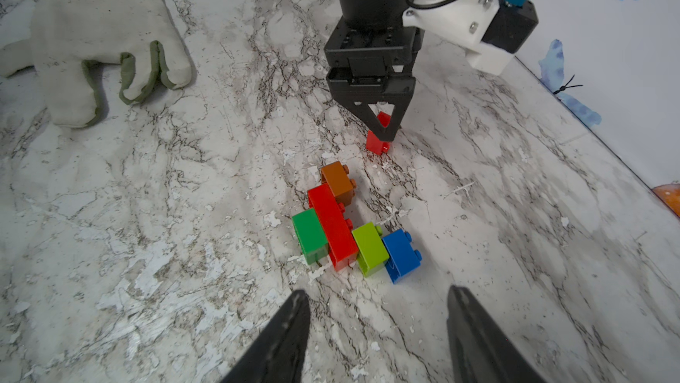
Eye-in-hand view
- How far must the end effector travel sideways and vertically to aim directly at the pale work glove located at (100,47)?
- 0.327 m left / 0.059 m up
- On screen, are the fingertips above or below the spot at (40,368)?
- above
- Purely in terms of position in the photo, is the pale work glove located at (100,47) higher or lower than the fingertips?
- higher
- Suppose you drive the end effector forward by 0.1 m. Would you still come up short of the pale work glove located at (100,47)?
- yes
